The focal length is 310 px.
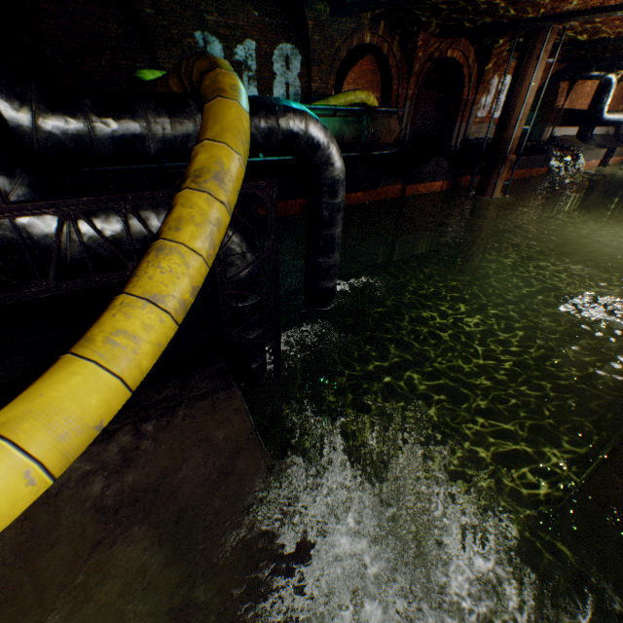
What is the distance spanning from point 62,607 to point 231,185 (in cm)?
266

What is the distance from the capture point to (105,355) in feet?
5.37

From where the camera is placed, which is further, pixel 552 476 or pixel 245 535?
pixel 552 476

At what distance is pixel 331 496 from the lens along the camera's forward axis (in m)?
6.82

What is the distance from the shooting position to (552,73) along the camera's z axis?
1758 cm

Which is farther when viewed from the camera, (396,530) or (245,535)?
(396,530)

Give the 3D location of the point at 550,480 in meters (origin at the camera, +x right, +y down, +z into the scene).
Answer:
(5.15, 3.64, 6.71)

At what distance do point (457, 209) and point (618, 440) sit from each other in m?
13.7

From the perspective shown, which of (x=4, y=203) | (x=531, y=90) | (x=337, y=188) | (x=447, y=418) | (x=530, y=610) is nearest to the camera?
(x=4, y=203)

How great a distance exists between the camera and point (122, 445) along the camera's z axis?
6.47 feet

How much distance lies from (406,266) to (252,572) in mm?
15175

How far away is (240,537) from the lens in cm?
183

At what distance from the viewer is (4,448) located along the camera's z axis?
127 cm

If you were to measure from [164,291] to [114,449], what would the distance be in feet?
3.40

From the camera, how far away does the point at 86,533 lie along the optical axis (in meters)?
1.72

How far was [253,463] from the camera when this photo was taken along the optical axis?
83.6 inches

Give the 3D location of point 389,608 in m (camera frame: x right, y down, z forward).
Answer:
(1.34, 5.07, 5.31)

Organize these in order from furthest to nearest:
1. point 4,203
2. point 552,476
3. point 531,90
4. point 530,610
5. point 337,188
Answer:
point 531,90
point 552,476
point 530,610
point 337,188
point 4,203

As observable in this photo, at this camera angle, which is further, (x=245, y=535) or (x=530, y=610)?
(x=530, y=610)

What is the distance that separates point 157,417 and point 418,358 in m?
9.99

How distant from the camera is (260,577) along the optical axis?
169cm

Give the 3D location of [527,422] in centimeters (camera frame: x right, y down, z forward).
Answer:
(588, 304, 849)

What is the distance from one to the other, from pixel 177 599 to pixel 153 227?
256 centimetres
